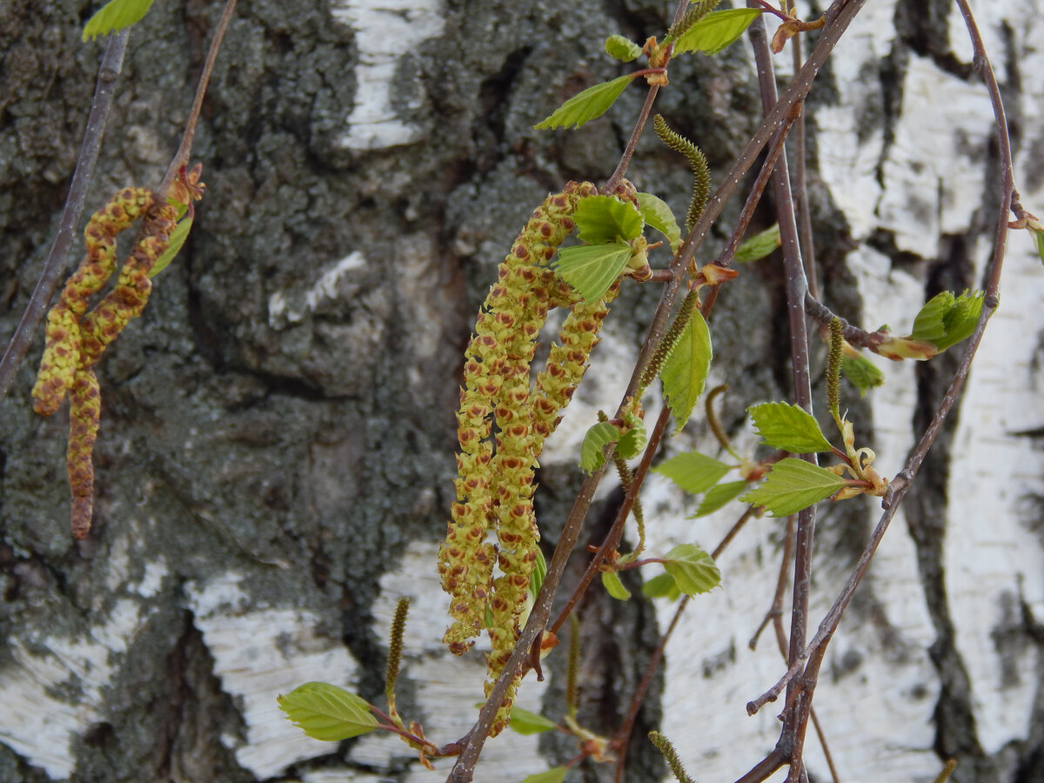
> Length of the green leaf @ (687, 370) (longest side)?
1.6 centimetres
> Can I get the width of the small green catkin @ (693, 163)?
0.2 centimetres
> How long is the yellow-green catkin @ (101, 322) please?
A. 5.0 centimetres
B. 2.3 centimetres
A
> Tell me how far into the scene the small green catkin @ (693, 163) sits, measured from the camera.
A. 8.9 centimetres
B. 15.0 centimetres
B
